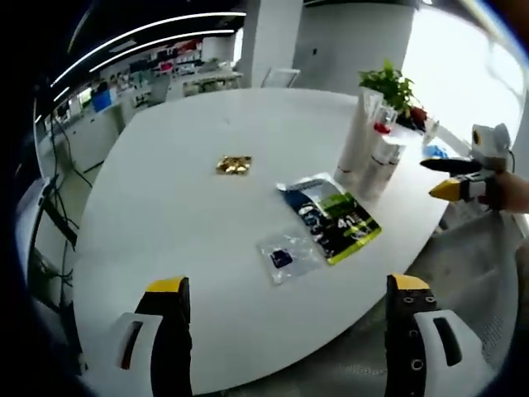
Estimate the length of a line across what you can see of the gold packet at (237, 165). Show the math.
True size ≈ 6.7 cm
Edges: (216, 165), (250, 165)
Size in pixels = 250 - 216 = 34 px
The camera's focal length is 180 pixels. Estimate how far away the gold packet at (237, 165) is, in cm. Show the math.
Depth = focal length × true size / size in pixels = 180 × 6.7 / 34 = 35.5 cm
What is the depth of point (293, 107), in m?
0.665
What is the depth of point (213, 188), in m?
0.280
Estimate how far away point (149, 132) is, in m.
0.428
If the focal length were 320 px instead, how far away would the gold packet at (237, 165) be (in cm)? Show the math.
Depth = focal length × true size / size in pixels = 320 × 6.7 / 34 = 63.1 cm
